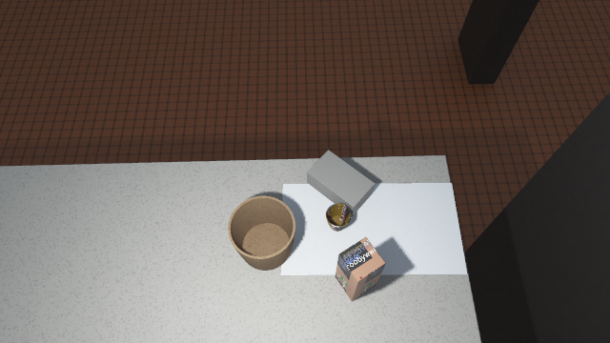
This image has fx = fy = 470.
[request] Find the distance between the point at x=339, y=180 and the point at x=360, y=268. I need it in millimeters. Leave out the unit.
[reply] 232
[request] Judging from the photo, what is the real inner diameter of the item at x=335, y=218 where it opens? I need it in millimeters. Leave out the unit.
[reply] 48
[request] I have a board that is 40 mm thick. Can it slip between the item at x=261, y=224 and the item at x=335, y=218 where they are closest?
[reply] Yep
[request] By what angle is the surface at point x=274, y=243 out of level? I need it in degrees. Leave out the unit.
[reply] 0
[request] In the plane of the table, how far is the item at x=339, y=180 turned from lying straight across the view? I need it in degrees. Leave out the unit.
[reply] 41
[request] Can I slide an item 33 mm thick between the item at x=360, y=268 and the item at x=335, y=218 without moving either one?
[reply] Yep
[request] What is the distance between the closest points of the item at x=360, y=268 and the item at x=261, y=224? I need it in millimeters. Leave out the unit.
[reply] 90
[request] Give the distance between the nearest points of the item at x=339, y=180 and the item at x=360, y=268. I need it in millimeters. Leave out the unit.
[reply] 96
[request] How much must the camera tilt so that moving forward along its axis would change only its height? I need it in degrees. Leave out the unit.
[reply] 28
